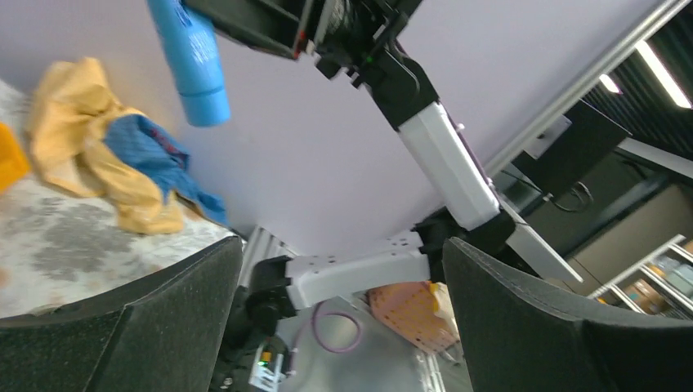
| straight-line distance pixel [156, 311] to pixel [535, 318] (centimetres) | 9 |
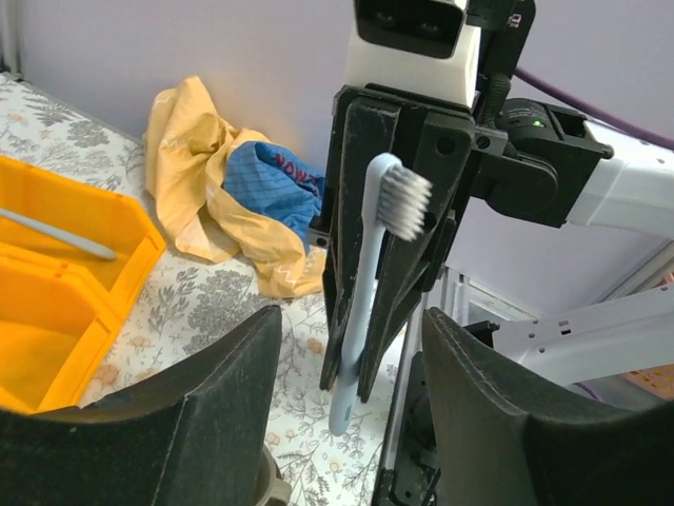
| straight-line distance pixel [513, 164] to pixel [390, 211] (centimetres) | 16 |
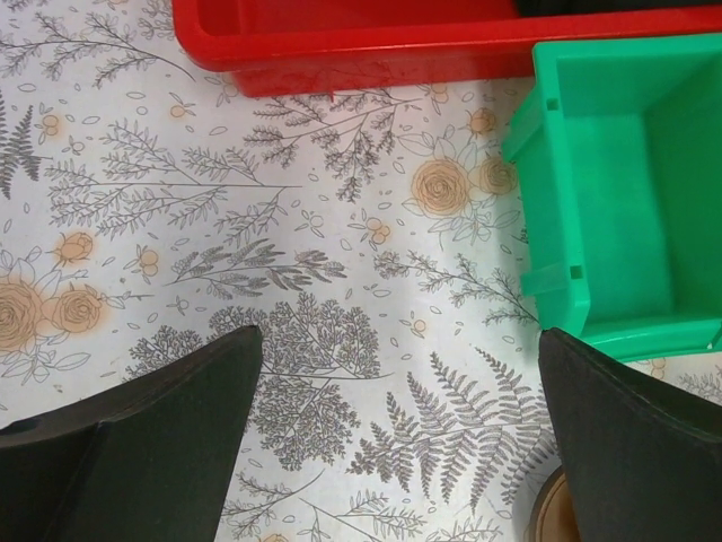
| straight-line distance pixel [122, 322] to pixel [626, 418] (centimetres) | 30 |
